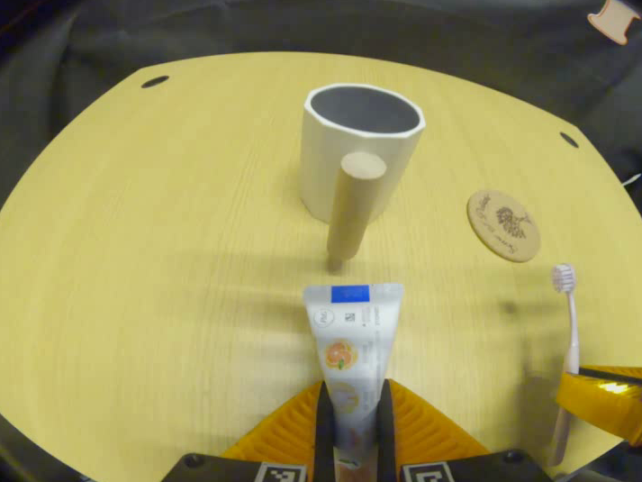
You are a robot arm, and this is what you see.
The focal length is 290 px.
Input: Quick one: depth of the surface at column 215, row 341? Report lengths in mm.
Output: 184
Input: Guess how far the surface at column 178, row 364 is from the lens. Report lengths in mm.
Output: 171
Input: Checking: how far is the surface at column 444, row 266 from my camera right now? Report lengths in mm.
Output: 234
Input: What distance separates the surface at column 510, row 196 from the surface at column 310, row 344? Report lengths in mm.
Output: 294
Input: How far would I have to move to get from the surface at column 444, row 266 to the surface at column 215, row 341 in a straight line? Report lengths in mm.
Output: 198
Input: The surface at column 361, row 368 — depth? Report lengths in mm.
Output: 113
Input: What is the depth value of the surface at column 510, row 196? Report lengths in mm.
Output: 290
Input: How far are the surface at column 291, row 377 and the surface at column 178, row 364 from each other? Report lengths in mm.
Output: 83
